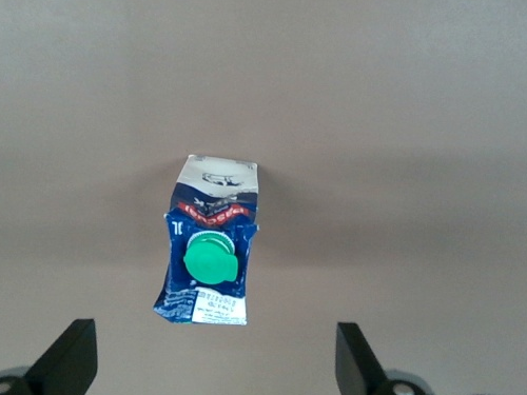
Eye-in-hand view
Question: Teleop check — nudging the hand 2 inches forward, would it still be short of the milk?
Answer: Yes

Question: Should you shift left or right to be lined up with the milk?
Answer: Easy: left.

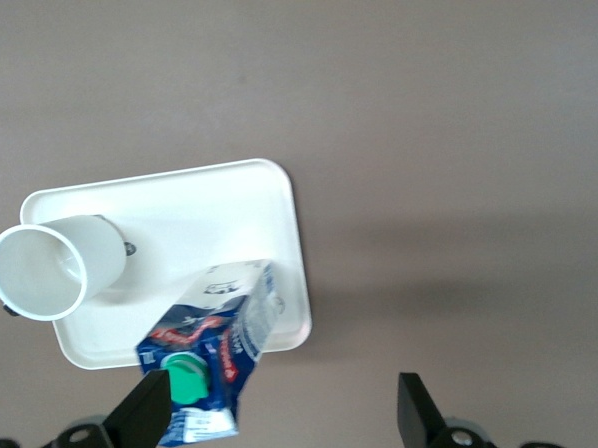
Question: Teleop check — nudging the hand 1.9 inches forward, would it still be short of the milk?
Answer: Yes

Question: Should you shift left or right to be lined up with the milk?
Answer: Easy: left.

